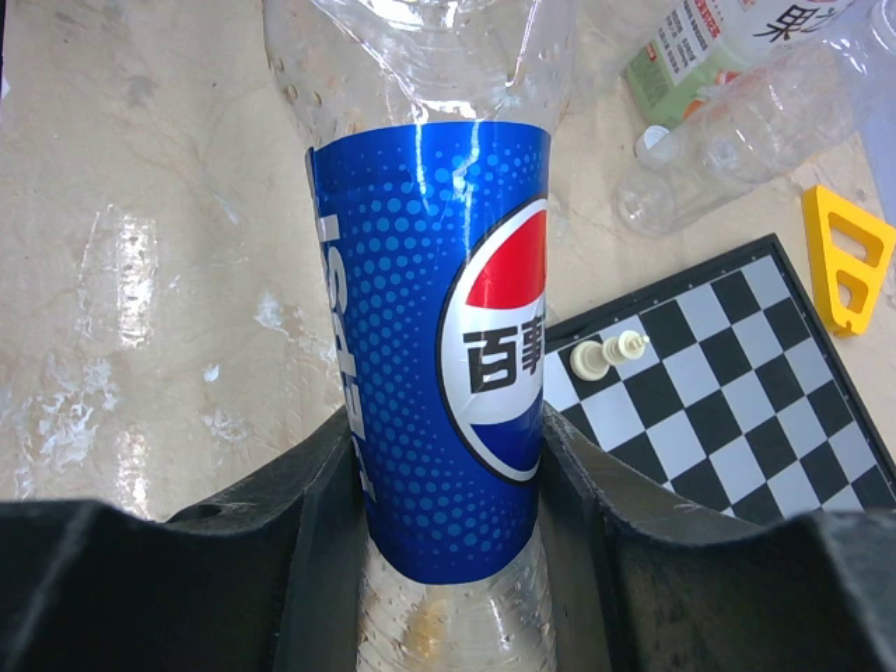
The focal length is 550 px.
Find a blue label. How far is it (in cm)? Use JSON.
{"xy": [434, 209], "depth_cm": 8.7}
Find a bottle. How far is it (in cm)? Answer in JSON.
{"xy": [798, 104], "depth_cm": 28.4}
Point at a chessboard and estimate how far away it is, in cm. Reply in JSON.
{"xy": [738, 412], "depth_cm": 38.7}
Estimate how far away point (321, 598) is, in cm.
8.8
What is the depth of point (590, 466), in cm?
9.6
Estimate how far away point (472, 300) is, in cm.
9.3
